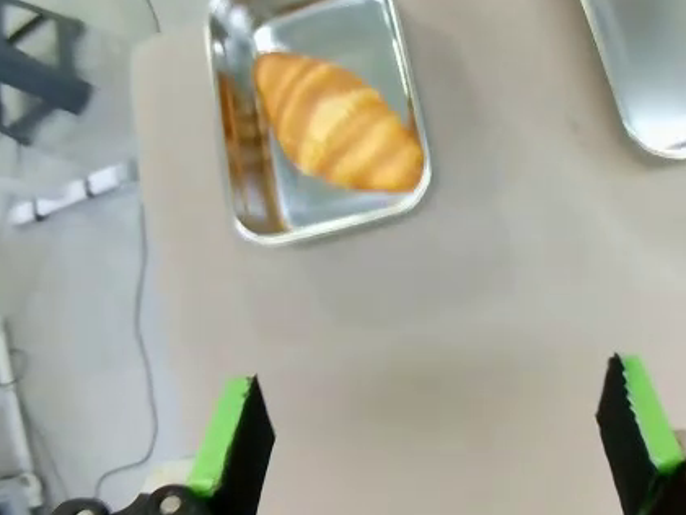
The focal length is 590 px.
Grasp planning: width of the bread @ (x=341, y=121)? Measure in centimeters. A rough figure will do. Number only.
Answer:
7
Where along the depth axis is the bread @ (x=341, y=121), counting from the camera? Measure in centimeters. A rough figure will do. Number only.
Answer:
35
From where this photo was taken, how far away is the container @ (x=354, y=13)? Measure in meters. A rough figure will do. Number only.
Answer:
0.40
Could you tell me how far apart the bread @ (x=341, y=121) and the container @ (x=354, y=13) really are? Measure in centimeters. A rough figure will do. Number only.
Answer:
10
